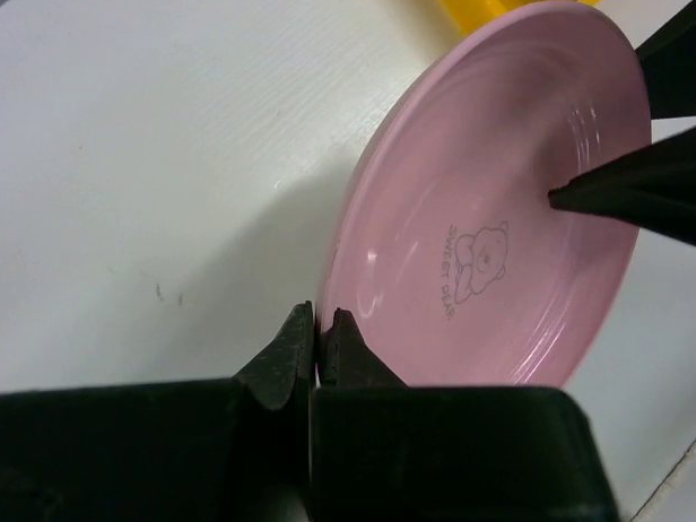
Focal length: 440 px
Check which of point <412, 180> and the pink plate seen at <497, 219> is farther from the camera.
The pink plate seen at <497, 219>

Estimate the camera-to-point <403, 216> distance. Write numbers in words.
Seventeen centimetres

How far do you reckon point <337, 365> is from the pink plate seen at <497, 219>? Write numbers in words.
Thirteen centimetres

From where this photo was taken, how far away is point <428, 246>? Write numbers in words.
Eighteen centimetres

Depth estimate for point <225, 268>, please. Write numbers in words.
Thirty-five centimetres

